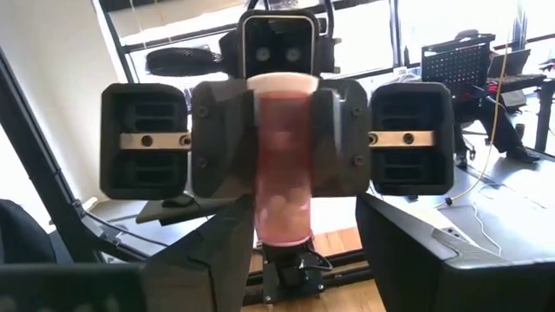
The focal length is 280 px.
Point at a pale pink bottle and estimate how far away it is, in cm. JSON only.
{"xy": [284, 89], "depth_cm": 11.4}
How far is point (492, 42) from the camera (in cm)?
191.8
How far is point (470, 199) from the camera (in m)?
2.144
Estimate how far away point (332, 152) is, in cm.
11.5
